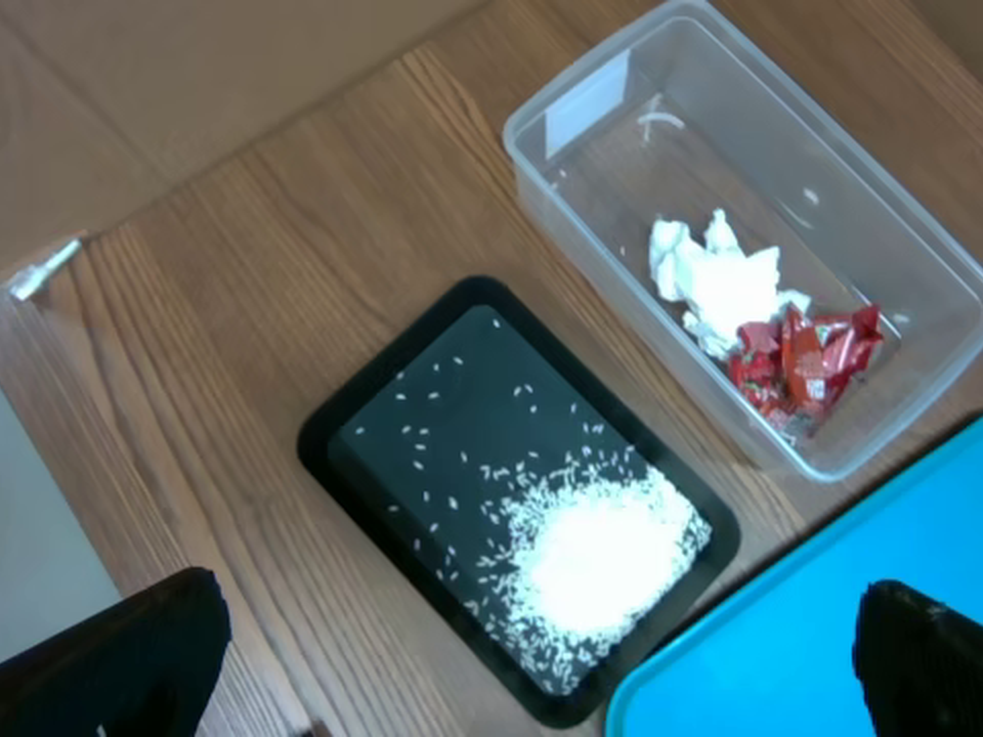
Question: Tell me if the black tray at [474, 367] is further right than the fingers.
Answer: no

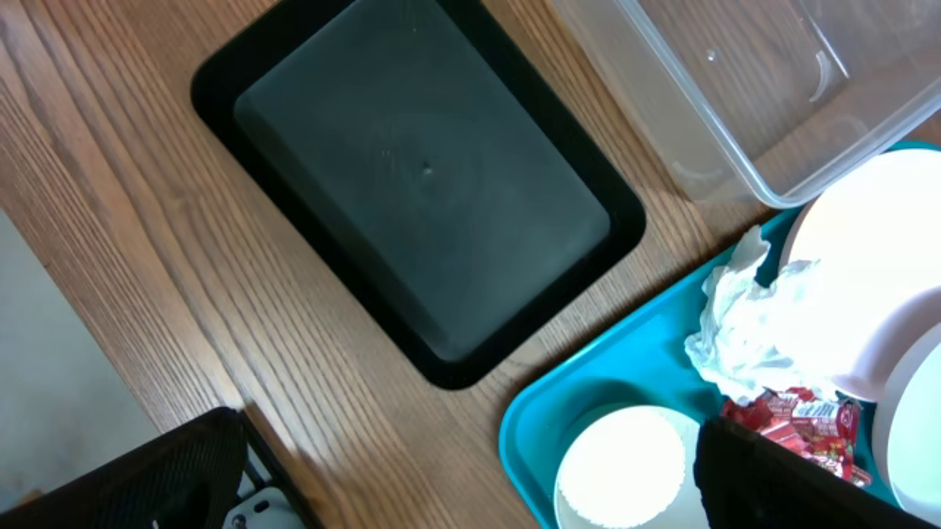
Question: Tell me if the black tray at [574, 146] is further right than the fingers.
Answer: yes

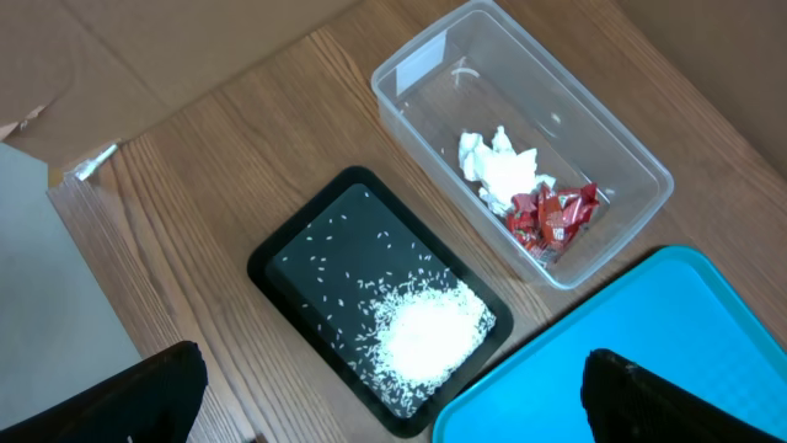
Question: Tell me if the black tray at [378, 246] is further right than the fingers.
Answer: no

